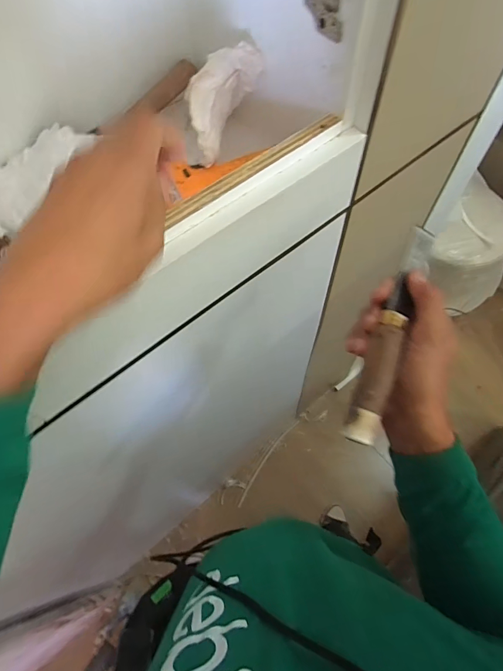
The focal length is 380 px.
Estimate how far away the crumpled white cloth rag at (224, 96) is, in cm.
43.7
